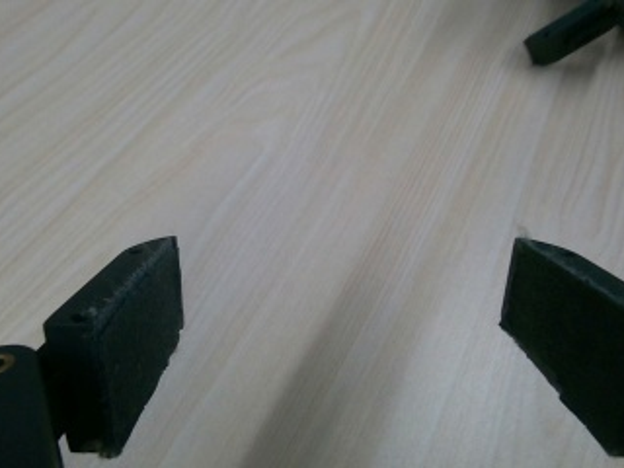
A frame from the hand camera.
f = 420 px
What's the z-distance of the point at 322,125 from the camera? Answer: 8.8 inches
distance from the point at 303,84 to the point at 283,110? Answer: 0.9 inches
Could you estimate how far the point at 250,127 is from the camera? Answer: 8.7 inches
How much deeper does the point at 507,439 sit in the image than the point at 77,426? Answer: 3.7 inches
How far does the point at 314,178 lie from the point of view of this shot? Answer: 8.2 inches
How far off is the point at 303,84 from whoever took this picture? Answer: 9.3 inches
